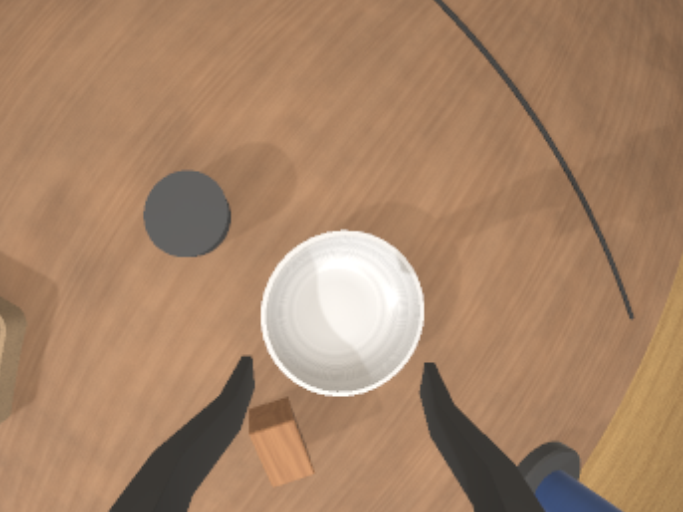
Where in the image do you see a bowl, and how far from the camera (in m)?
(343, 313), 0.256 m

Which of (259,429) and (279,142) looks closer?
(259,429)

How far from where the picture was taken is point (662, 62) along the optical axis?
1.182 ft

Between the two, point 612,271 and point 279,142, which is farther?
point 612,271

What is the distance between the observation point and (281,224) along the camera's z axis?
9.86 inches

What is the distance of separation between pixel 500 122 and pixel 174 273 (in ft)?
0.902

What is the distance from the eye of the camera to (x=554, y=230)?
302 mm

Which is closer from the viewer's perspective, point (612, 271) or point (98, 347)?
point (98, 347)

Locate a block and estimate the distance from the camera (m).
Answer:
(279, 443), 0.210 m

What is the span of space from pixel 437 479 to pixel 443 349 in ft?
0.381

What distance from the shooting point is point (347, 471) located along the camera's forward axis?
261mm

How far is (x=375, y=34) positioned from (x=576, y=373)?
0.349 meters

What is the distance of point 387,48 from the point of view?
0.267 meters

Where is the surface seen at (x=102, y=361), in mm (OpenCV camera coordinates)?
(-164, 70, 222)

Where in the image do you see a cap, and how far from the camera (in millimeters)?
[188, 214], 207 millimeters

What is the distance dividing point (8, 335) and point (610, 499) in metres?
2.215

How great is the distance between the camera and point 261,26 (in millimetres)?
246

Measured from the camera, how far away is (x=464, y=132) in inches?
11.06

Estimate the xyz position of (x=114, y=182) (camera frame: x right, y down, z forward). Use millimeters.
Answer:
(-151, -52, 224)

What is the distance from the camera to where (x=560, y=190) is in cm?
30.4
